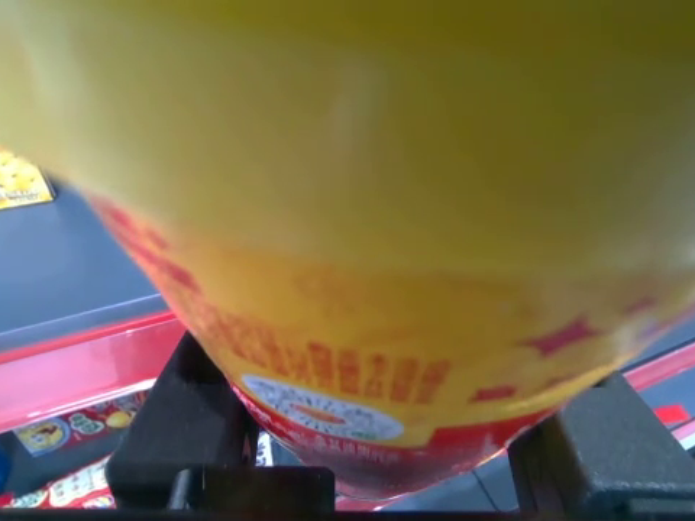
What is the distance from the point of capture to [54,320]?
0.756 ft

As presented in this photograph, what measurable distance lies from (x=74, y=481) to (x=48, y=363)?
1.107 feet

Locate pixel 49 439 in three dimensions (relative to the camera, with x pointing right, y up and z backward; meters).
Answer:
(-0.310, -0.186, -0.479)

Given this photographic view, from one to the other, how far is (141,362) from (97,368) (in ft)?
0.062

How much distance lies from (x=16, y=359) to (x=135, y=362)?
49 millimetres

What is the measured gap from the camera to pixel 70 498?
458 millimetres

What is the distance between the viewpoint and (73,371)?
213mm

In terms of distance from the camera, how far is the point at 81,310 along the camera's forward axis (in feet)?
0.786

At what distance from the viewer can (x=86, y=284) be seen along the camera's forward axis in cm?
25.3

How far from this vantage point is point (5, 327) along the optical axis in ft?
0.745

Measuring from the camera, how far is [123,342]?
218 millimetres

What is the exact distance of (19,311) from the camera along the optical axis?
23.5cm

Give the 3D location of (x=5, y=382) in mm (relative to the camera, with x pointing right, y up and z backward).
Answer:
(-150, -54, -202)

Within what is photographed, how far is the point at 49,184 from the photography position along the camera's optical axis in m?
0.292

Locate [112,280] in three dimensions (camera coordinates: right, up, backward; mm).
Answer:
(-130, -11, -258)
